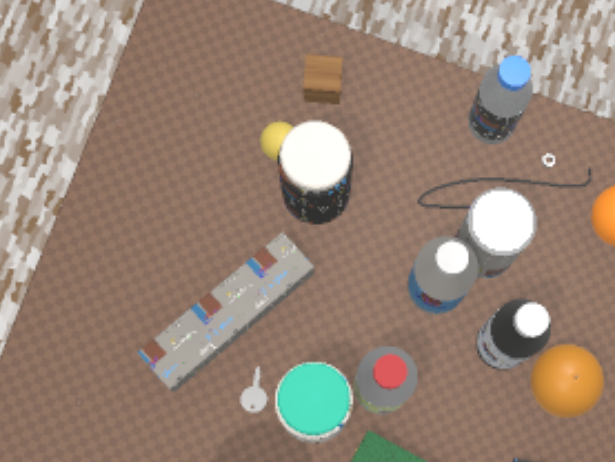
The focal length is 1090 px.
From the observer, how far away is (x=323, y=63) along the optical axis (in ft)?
3.762

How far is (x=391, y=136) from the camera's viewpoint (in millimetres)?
1167

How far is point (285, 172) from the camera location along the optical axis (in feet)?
3.351

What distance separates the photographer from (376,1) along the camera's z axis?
83.33 inches

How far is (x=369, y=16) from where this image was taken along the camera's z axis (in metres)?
2.110

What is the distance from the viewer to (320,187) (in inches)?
39.98

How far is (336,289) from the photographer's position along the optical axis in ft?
3.709
